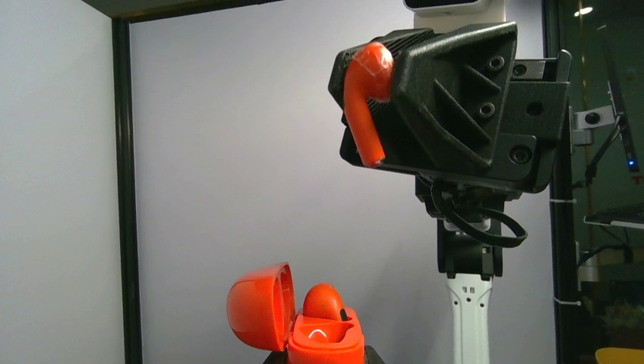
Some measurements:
In this image, the depth of the spot at pixel (427, 299) is roughly 72.8 cm.
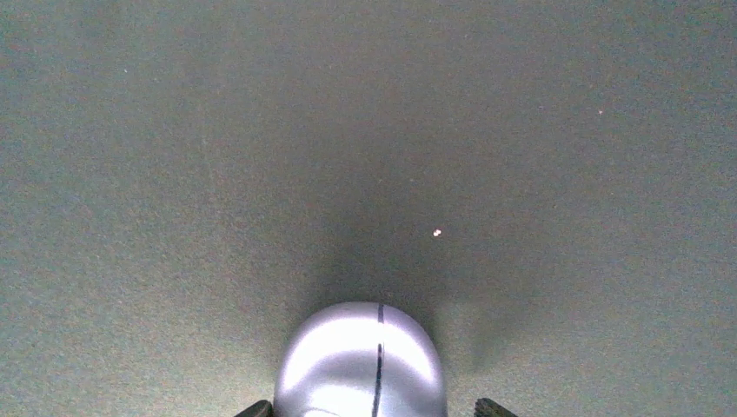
In this image, the depth of the spot at pixel (538, 65) is roughly 12.2 cm.
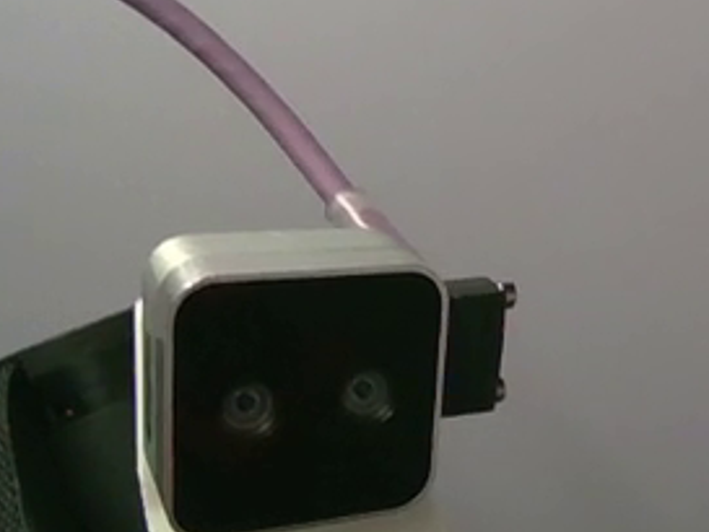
In this image, the depth of the spot at pixel (133, 247) is roughly 63.2 cm.
